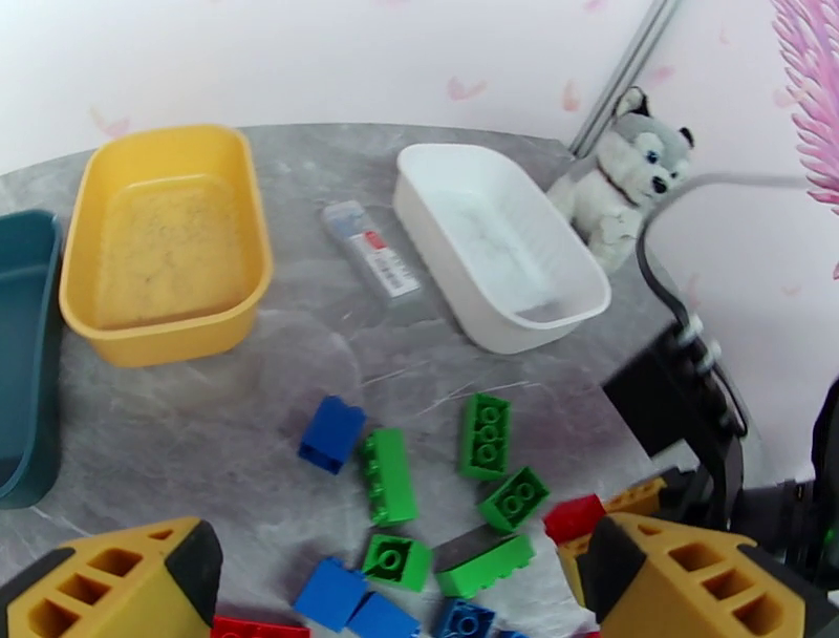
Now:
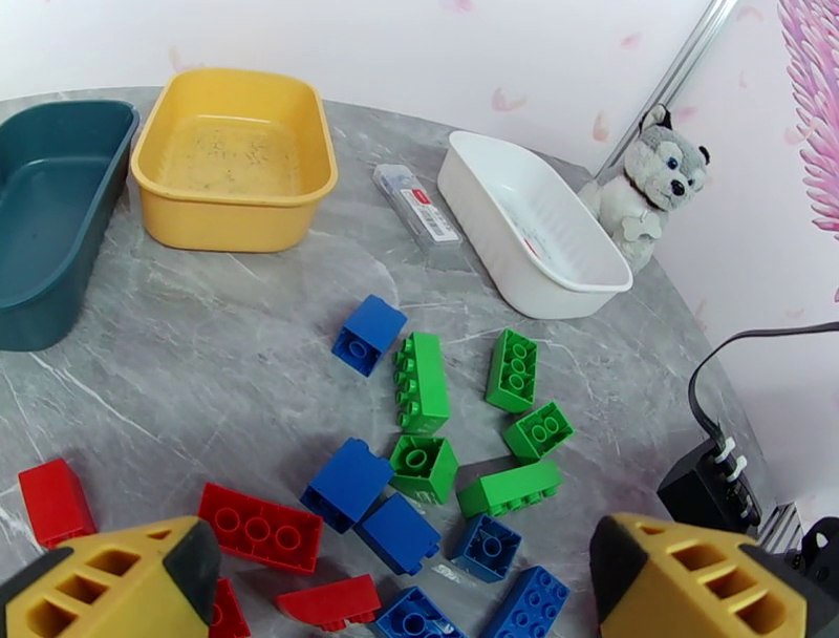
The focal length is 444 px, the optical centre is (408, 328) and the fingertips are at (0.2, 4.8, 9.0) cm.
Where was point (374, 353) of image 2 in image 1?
[337, 462]
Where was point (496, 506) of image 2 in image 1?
[468, 594]
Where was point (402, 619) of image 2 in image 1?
out of view
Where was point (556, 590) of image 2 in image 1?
out of view
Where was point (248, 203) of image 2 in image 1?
[187, 328]
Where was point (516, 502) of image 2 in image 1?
[489, 583]
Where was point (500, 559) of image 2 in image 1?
[476, 634]
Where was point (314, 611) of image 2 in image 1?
out of view
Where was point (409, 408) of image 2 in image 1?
[377, 510]
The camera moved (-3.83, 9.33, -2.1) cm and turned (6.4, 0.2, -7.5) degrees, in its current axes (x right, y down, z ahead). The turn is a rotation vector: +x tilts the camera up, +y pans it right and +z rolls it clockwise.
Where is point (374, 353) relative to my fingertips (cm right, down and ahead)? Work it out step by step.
Match in image 1: (337, 462)
Lens distortion: small
With the camera's turn undone = (337, 462) rotated by (-6.4, -0.2, 7.5) degrees = (312, 507)
Shift in y = 507 - 353 = 154 px
Pixels from centre = 507 - 328 = 179 px
Depth = (focal length · move down - pixels from centre · move ahead) / shift = (444 · 9.33 - 179 · (-2.1)) / 154 = (4142.52 - (-375.9)) / 154 = 4518.42 / 154 = 29.3 cm
Right of the camera = (x - centre x) · depth / focal length = (374 - 408) · 29.3 / 444 = -2.2 cm
Down from the camera = (y - centre y) · depth / focal length = (353 - 328) · 29.3 / 444 = 1.6 cm
Offset = (right, down, depth) - fingertips = (-2.2, 1.6, 29.3) - (0.2, 4.8, 9.0) = (-2.4, -3.2, 20.3) cm
Would the fingertips close on that exact spot? no
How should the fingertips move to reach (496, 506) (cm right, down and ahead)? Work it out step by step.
Match in image 1: (468, 594)
Lens distortion: too large to triangulate
Depth ≈ 24.4 cm
Right of the camera ≈ 5.3 cm
Down from the camera ≈ 10.6 cm
Offset = (right, down, depth) - fingertips = (5.3, 10.6, 24.4) - (0.2, 4.8, 9.0) = (5.1, 5.8, 15.4) cm
Would the fingertips close on that exact spot? no
